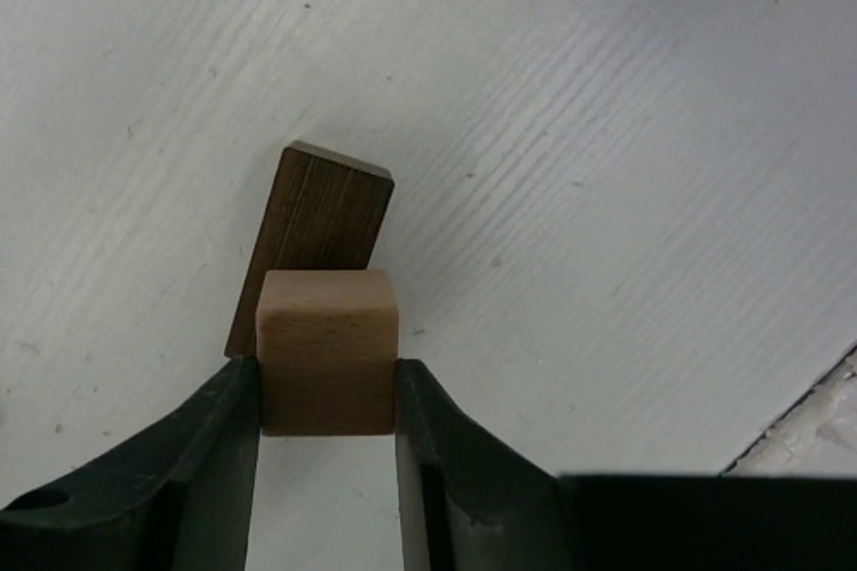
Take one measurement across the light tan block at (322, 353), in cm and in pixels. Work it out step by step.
Physical span ≈ 2.9 cm
Endpoints: (257, 353), (395, 353)
Span in the image = 395 - 257 = 138 px
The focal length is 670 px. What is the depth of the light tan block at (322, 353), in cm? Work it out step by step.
Distance from the camera = focal length · physical span / span in the image = 670 · 2.9 / 138 = 14.1 cm
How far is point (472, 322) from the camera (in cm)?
21.2
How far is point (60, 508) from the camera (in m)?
0.067
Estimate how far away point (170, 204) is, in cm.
20.2
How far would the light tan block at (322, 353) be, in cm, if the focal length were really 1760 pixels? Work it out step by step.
Distance from the camera = focal length · physical span / span in the image = 1760 · 2.9 / 138 = 37.0 cm
